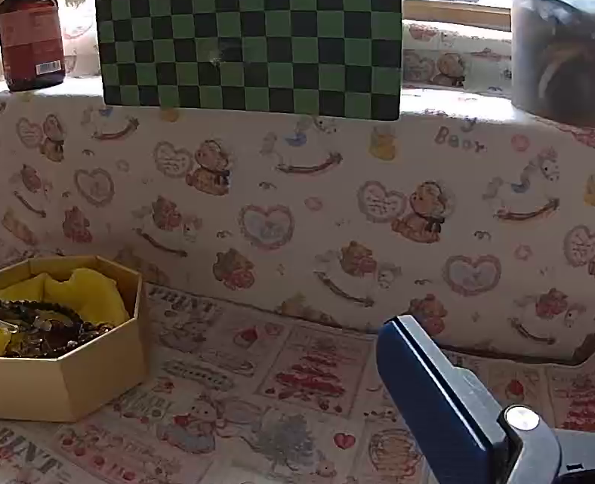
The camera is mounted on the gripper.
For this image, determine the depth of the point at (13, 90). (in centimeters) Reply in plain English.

Somewhere near 32.5 centimeters.

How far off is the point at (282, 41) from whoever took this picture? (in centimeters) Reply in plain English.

About 21.6 centimeters.

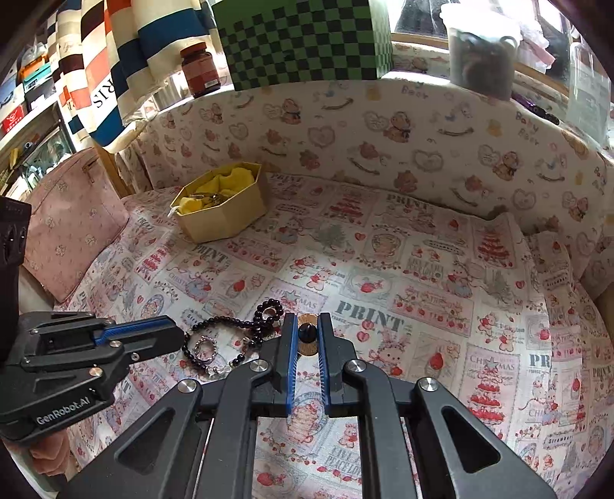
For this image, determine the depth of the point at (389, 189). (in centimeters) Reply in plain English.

Somewhere near 28.4 centimeters.

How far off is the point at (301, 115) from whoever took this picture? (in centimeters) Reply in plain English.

About 25.5 centimeters.

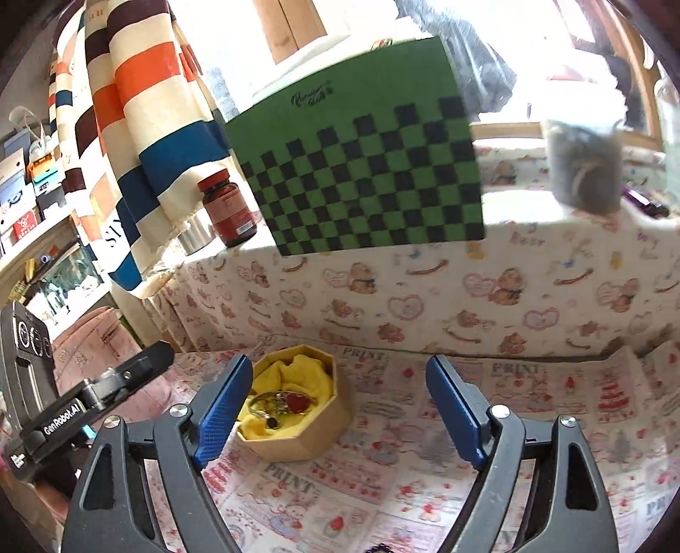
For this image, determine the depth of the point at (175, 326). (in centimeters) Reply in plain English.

Somewhere near 52.7 centimeters.

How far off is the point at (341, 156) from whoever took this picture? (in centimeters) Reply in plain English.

About 15.5 centimeters.

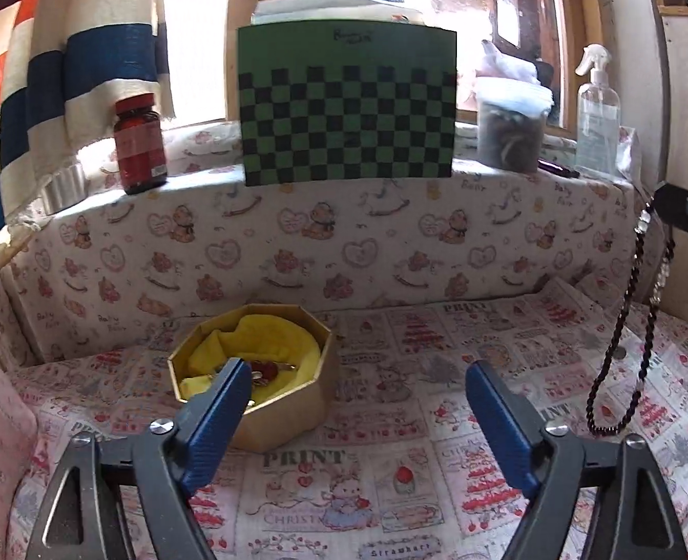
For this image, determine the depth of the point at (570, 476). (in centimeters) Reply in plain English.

Somewhere near 4.6 centimeters.

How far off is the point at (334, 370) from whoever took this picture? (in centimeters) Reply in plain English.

About 22.8 centimeters.

